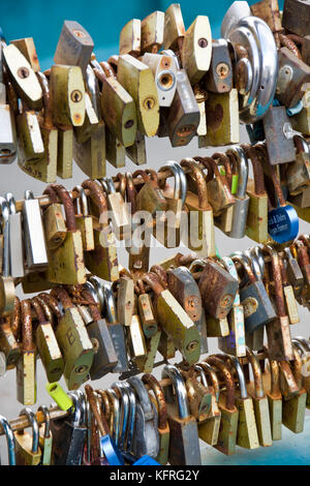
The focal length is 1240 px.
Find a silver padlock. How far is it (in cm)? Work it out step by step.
Location: (240, 194)
Opposite edges: (239, 238), (241, 148)
Apparent size = √((241 − 239)² + (238 − 148)²) = 90 px
True size ≈ 6.6 cm
Distance from the camera = focal length × true size / apparent size = 1240 × 6.6 / 90 = 90.9 cm
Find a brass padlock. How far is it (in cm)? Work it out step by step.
Location: (27, 360)
Opposite edges: (27, 300), (27, 404)
Apparent size = 404 − 300 = 104 px
True size ≈ 7.1 cm
Distance from the camera = focal length × true size / apparent size = 1240 × 7.1 / 104 = 84.7 cm
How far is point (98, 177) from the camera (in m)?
0.84
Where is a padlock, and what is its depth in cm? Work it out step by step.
Location: (281, 319)
Opposite edges: (272, 247), (281, 359)
Apparent size = √((281 − 272)² + (359 − 247)²) = 112 px
True size ≈ 8.5 cm
Distance from the camera = focal length × true size / apparent size = 1240 × 8.5 / 112 = 94.1 cm
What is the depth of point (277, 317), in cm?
94.2
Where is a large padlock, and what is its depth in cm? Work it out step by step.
Location: (181, 423)
Opposite edges: (171, 365), (187, 464)
Apparent size = √((187 − 171)² + (464 − 365)²) = 100 px
True size ≈ 7.5 cm
Distance from the camera = focal length × true size / apparent size = 1240 × 7.5 / 100 = 93.0 cm
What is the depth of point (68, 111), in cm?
78.2
